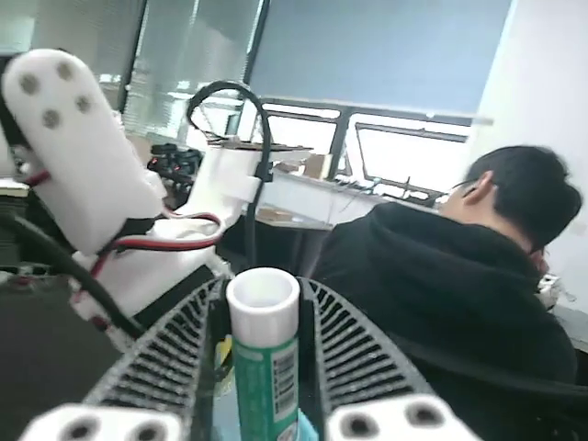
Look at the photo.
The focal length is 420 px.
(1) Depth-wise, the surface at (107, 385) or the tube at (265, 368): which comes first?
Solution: The surface at (107, 385)
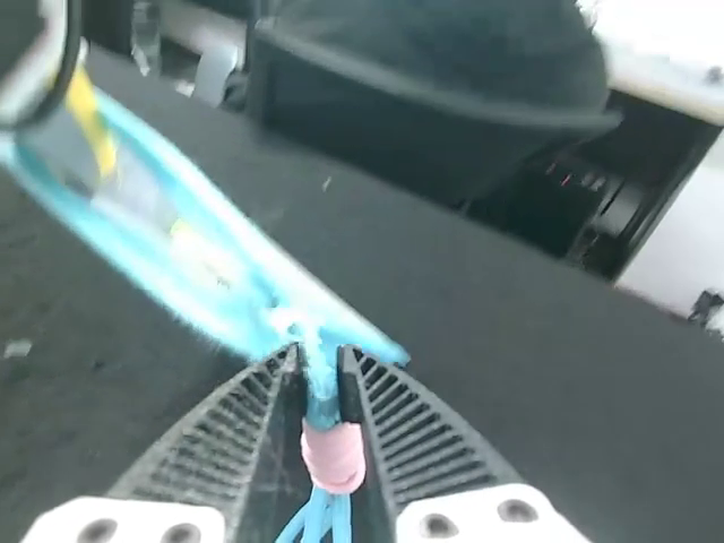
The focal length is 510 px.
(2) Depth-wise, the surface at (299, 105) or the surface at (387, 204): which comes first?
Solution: The surface at (387, 204)
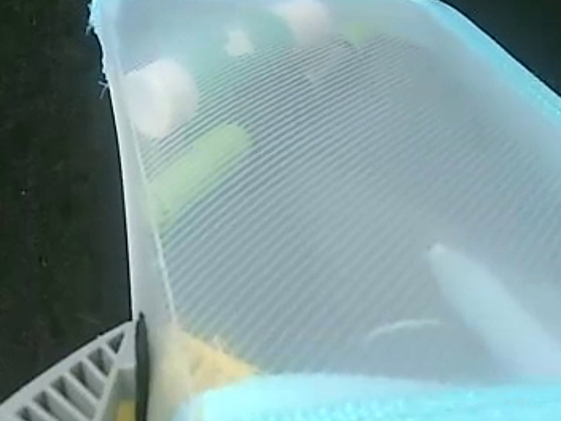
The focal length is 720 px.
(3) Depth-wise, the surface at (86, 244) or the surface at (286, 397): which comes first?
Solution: The surface at (286, 397)
